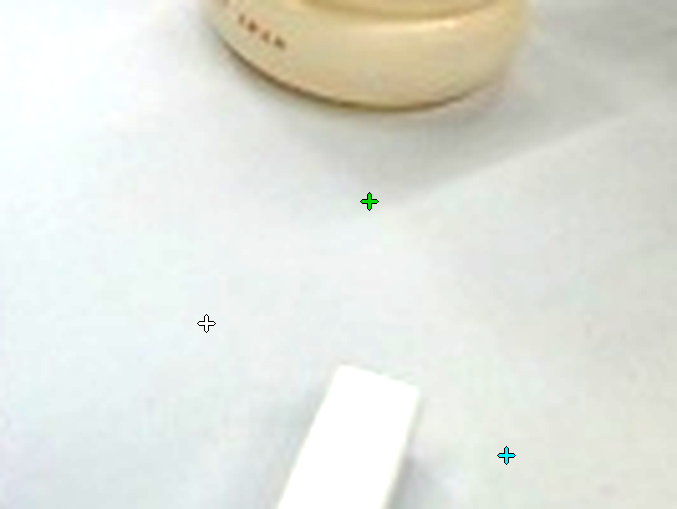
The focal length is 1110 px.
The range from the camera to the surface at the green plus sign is 31 centimeters.
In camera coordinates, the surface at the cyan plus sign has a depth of 25 centimeters.
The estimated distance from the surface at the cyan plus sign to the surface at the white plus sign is 8 centimeters.
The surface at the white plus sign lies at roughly 27 centimeters from the camera.
